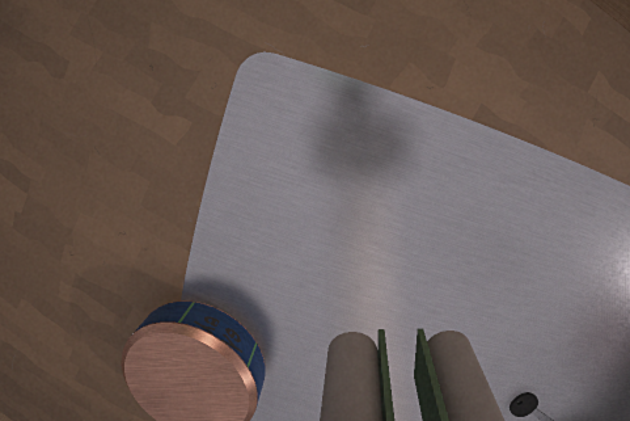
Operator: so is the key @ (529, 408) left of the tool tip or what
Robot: No.
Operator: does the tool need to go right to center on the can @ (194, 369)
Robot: No.
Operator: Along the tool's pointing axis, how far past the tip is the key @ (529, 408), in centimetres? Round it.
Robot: ~14 centimetres.
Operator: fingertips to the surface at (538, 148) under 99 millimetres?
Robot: No.
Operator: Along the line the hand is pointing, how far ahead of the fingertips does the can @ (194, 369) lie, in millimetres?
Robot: ~103 millimetres.
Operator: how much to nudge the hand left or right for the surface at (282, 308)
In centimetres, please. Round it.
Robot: Left: 5 centimetres.
